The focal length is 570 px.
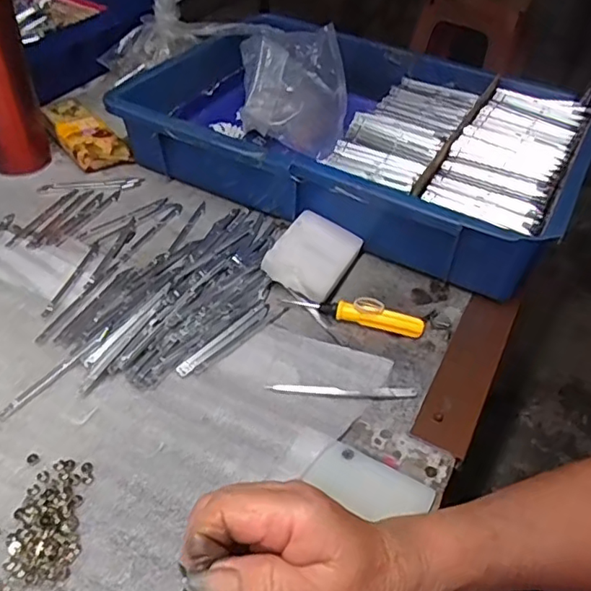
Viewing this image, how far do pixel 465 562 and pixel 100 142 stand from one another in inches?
19.31

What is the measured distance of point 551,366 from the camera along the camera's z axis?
1.292 metres

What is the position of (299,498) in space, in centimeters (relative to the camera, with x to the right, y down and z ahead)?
(0.2, 8.8, 24.4)

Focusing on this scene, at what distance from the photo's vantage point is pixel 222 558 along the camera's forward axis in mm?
236

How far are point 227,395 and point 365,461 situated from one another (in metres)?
0.104

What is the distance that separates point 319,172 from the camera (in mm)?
461

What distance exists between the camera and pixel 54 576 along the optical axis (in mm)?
309

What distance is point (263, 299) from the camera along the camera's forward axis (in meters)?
0.463

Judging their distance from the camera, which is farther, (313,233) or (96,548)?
(313,233)

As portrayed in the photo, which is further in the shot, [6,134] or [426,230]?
[6,134]

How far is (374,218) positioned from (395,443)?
0.184m

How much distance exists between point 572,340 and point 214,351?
1.104 metres

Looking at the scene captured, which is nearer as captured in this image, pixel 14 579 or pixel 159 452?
pixel 14 579

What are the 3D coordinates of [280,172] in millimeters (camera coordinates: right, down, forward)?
(-13, -104, 482)

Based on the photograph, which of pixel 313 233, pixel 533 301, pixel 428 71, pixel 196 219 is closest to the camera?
pixel 313 233

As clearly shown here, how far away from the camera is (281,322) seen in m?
0.450

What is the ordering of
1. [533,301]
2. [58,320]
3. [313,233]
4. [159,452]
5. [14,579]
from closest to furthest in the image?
[14,579] → [159,452] → [58,320] → [313,233] → [533,301]

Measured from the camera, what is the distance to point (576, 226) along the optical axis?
55.72 inches

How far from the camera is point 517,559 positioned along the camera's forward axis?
10.85 inches

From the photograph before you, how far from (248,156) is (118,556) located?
0.317 m

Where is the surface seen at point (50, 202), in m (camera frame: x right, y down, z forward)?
(-0.229, -0.087, 0.537)

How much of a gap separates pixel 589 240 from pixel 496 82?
0.999 m

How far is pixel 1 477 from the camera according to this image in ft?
1.143
